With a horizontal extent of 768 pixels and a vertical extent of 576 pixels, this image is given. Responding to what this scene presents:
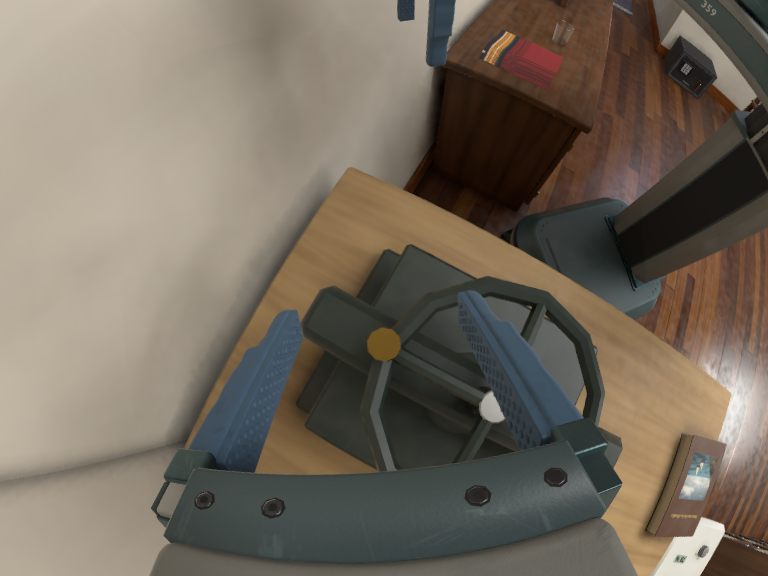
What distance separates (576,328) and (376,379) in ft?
0.573

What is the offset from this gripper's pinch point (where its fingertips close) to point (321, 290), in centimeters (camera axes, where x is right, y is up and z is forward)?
(-5.9, 1.2, 15.9)

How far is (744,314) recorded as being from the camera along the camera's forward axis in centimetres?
110.6

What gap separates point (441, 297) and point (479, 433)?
0.114m

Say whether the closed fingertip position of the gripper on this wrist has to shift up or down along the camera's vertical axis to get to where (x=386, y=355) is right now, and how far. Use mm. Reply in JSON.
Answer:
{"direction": "down", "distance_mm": 29}

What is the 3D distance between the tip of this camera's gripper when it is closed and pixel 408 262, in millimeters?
254

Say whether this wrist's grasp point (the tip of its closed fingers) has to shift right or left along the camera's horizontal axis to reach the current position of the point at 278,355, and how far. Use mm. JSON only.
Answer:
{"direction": "left", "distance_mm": 40}

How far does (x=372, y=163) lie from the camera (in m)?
0.805

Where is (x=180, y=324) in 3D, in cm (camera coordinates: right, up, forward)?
(-29.5, -5.3, 41.9)

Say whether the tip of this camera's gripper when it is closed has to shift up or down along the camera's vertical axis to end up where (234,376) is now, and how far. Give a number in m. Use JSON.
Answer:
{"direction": "down", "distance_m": 0.018}

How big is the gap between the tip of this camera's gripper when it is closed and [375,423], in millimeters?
118

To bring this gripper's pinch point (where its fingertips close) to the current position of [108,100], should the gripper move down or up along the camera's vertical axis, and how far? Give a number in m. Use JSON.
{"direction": "up", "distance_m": 0.168}

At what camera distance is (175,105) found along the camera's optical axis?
0.799ft

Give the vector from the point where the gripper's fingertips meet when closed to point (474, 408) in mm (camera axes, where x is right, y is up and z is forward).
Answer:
(79, -88, 94)

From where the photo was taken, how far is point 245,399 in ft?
0.320

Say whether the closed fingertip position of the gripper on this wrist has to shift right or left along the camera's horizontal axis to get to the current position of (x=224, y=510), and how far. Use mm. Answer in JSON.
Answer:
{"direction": "left", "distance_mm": 27}

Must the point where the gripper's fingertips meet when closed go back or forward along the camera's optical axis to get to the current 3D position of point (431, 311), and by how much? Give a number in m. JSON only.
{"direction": "forward", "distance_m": 0.095}

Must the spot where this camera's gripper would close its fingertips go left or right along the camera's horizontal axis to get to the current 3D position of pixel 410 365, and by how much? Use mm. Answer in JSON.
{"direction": "right", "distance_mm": 23}

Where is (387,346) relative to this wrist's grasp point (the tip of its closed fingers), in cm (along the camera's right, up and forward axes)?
(0.5, -2.3, 4.3)

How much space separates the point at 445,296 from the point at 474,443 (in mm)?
121
